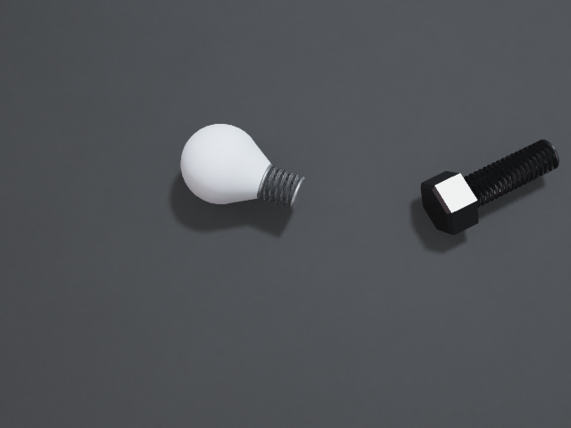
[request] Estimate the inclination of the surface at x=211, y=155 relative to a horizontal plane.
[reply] approx. 14°
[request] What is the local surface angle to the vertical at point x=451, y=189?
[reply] approx. 90°
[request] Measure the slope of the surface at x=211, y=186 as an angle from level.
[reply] approx. 58°
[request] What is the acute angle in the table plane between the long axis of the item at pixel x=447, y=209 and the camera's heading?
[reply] approx. 63°
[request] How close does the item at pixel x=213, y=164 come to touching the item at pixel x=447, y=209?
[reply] approx. 54 mm
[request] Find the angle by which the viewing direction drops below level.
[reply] approx. 70°
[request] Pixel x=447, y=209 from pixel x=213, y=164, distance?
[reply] approx. 104 mm
